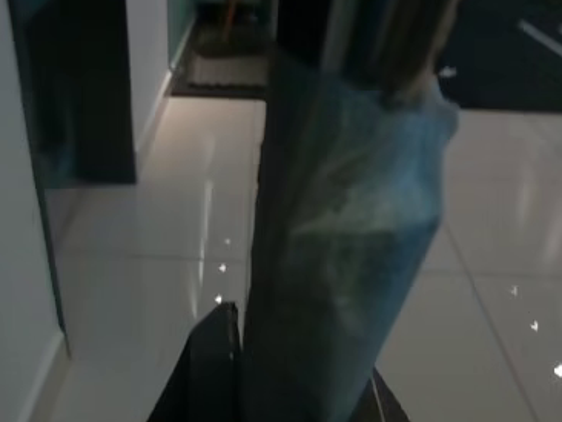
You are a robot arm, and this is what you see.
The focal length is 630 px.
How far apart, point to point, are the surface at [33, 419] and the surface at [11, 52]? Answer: Approximately 53.0 cm.
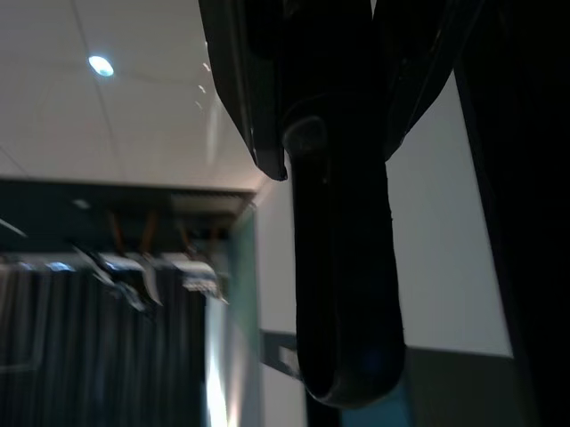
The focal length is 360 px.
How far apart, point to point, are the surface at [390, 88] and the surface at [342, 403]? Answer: Approximately 6.3 cm.
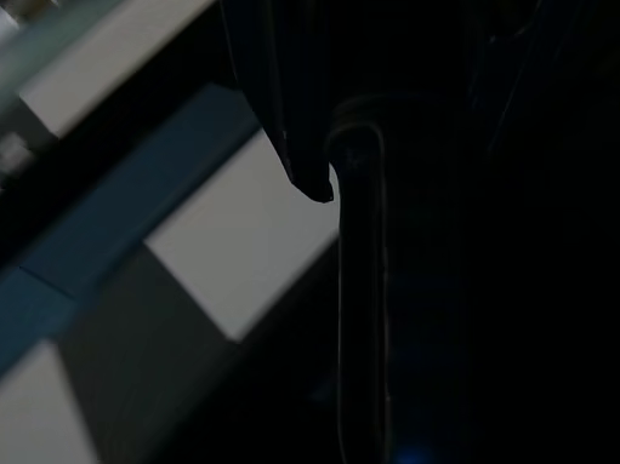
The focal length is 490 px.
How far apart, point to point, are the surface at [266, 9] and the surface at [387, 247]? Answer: Approximately 3.4 cm.
